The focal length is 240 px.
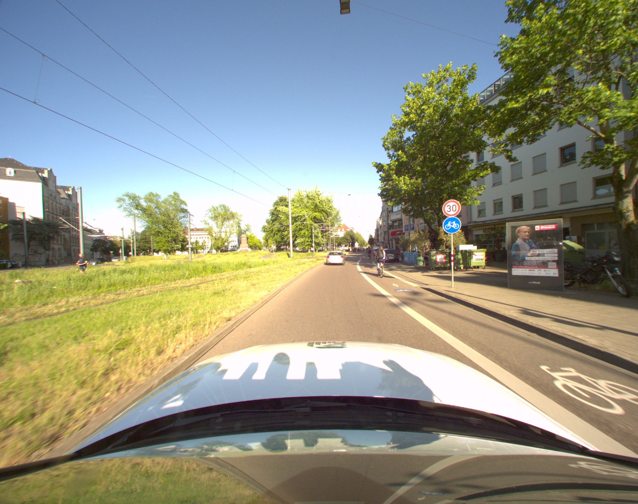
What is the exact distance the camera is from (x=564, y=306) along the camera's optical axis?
5723 millimetres

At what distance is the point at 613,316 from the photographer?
484 centimetres

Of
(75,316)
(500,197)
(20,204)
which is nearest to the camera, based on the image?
(75,316)

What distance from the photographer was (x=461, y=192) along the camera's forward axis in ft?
54.3

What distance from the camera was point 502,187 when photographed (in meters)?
23.9

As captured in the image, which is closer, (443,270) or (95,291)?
(95,291)

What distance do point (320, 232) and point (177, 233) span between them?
4769cm

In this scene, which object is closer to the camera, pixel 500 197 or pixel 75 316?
pixel 75 316

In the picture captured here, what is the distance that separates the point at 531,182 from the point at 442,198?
10.6m

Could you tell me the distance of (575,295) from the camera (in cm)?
694

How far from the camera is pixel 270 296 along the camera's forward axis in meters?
7.67

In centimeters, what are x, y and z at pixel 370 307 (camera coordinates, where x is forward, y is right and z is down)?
(631, 125, 148)

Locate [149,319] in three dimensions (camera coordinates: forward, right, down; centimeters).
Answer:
(490, -356, 139)

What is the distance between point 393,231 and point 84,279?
173ft

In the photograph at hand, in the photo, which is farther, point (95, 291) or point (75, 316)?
point (95, 291)

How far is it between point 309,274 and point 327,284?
4.37 metres

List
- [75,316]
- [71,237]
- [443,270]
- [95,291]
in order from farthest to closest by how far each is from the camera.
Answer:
[71,237] > [443,270] > [95,291] > [75,316]

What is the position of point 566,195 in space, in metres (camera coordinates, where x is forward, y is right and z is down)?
(18.86, 19.24, -4.29)

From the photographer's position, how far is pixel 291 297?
7.81 m

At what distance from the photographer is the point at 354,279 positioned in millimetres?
12281

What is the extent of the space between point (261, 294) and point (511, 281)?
8661 mm

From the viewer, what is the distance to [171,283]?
1227 centimetres

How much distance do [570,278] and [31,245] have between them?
92636 mm
